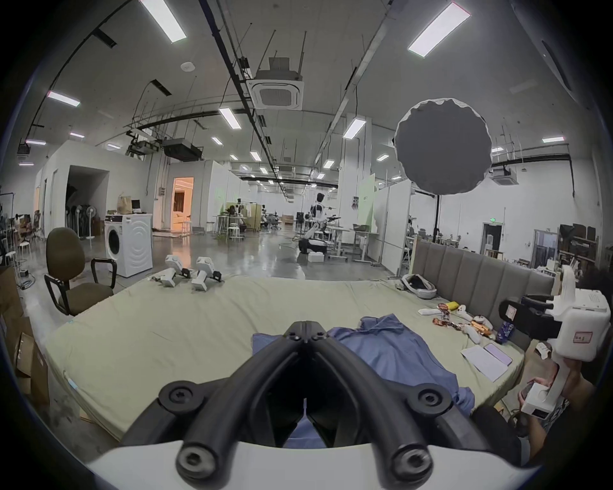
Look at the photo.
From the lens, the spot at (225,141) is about 21.9 ft away.
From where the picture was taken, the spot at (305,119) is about 20.3 ft away.
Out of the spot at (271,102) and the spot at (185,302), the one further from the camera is the spot at (271,102).
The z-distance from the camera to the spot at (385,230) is 12.2 ft.
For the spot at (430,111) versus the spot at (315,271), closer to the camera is the spot at (430,111).
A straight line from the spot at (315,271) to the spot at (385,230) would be 6.0 ft long.
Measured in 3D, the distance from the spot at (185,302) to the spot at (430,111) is 6.3 ft.
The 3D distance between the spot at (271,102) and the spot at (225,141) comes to 16.4 ft.
